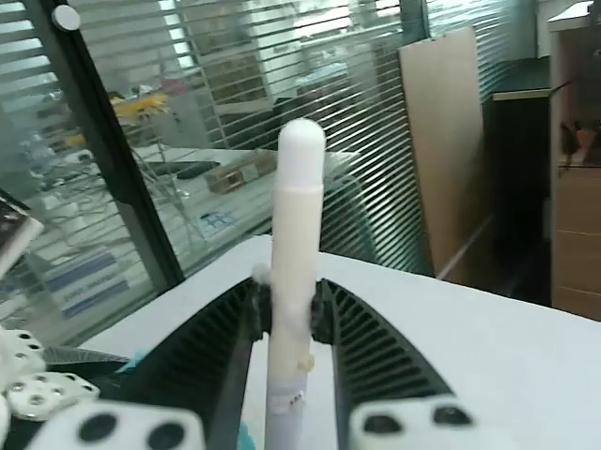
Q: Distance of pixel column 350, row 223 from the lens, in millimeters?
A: 1058 mm.
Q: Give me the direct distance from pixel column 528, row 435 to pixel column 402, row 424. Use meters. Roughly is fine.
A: 0.36 m.
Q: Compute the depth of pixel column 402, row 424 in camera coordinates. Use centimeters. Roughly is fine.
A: 8 cm.
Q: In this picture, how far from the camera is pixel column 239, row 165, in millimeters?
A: 842 mm.
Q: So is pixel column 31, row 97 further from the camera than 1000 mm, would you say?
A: No.
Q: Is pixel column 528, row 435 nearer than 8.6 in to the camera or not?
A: No.
